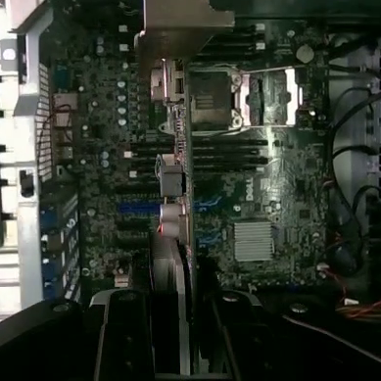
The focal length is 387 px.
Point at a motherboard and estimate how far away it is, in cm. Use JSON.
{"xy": [96, 135], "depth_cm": 42.8}
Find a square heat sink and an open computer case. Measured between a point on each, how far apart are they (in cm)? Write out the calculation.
Square heat sink: at (253, 239), depth: about 43.7 cm
Open computer case: at (32, 108), depth: about 28.2 cm
Difference across the image: about 24.1 cm
Depth difference = 43.7 - 28.2 = 15.5 cm
Straight-line distance = sqrt(difference across the image^2 + depth difference^2) = sqrt(24.1^2 + 15.5^2) = 28.7 cm
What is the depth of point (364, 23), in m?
0.439
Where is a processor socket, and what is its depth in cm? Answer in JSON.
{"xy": [219, 102], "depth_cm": 42.9}
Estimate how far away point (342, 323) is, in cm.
9.2
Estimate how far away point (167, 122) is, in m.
0.429
